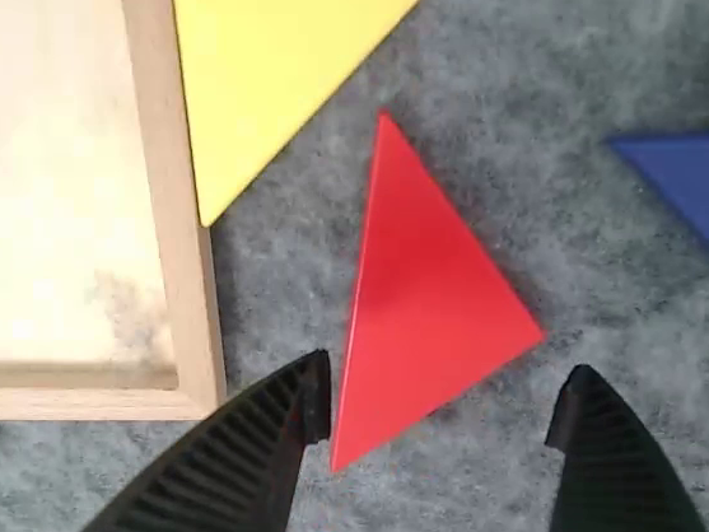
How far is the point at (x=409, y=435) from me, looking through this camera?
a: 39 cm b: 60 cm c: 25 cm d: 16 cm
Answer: d
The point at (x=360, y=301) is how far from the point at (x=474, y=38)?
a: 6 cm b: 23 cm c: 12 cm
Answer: a
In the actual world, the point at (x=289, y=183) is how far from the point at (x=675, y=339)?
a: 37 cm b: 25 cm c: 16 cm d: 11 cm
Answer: d
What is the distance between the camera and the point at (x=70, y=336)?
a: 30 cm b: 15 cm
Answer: b
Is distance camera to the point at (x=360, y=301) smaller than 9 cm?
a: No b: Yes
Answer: a
